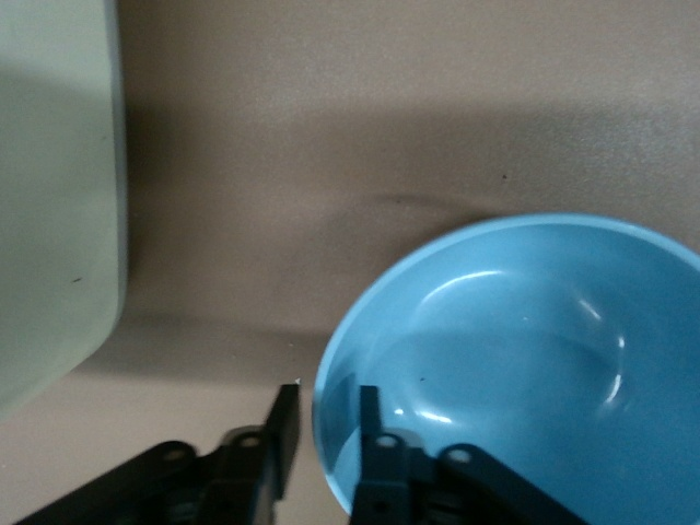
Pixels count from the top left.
Query: Report the depth value at the blue bowl at (525, 362).
A: 16cm B: 34cm
Result: A: 16cm
Query: The spot at pixel (339, 397) further away than the spot at pixel (53, 482)?
A: Yes B: No
Result: B: No
Query: Range to the spot at pixel (303, 400)?
A: 19cm B: 6cm C: 4cm D: 11cm
Result: A: 19cm
Query: What's the depth of the spot at pixel (358, 189) in this frame?
A: 16cm B: 27cm
Result: A: 16cm
Query: What's the distance from my viewpoint to the spot at pixel (321, 216)?
A: 159cm B: 35cm C: 16cm D: 75cm
Result: C: 16cm
Query: need distance the blue bowl at (525, 362) to the spot at pixel (303, 400)
A: 6cm B: 4cm C: 14cm D: 10cm
Result: D: 10cm
